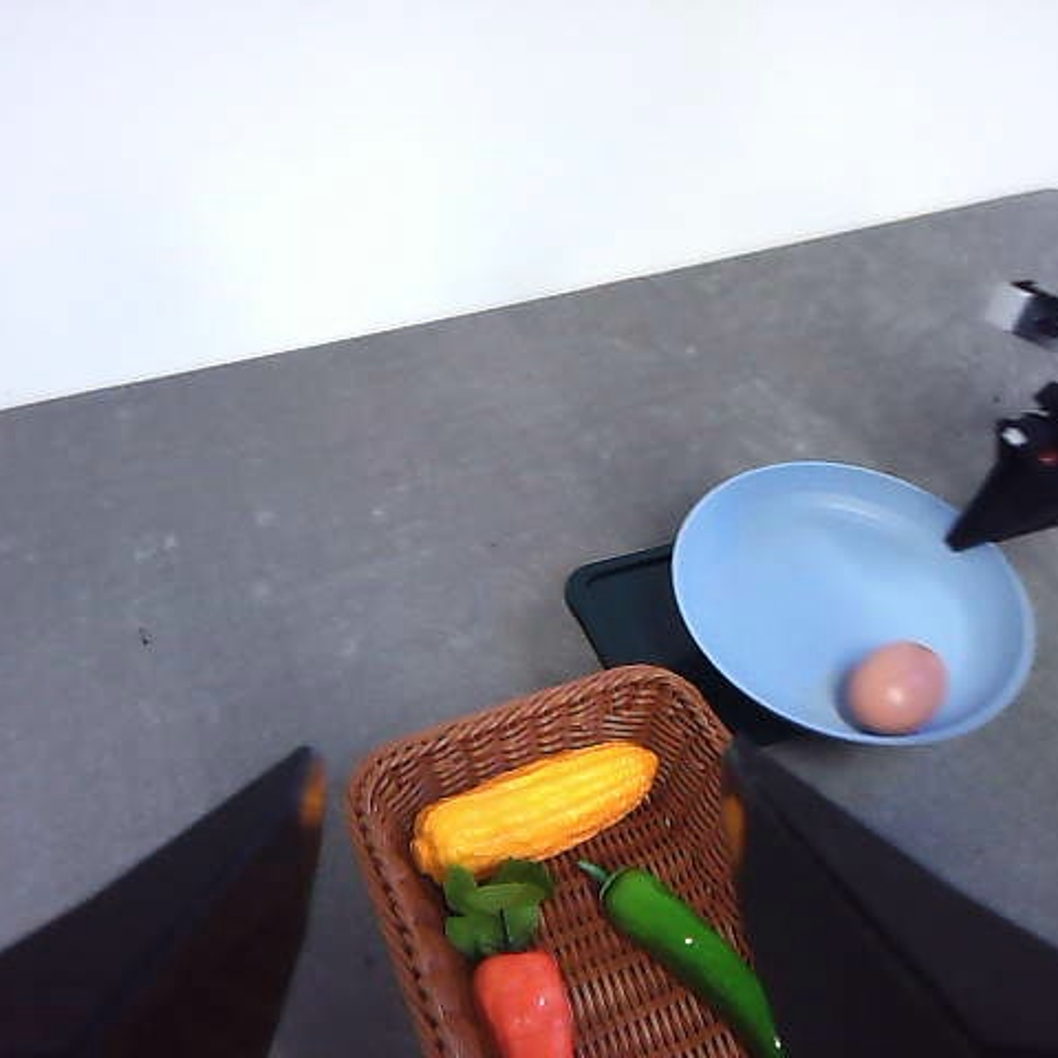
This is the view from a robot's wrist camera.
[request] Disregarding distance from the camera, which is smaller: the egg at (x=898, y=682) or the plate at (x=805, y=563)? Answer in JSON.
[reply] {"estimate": "egg"}
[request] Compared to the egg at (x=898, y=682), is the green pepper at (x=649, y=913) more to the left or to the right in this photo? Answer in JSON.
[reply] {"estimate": "left"}
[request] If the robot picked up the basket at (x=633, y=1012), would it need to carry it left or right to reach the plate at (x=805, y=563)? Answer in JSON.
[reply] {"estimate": "right"}
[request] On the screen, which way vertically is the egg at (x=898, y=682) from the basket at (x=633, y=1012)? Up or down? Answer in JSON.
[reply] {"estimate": "up"}
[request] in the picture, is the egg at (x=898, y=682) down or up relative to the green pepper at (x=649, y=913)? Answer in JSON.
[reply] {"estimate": "up"}
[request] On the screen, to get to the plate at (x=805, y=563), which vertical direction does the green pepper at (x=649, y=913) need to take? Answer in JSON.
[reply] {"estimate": "up"}
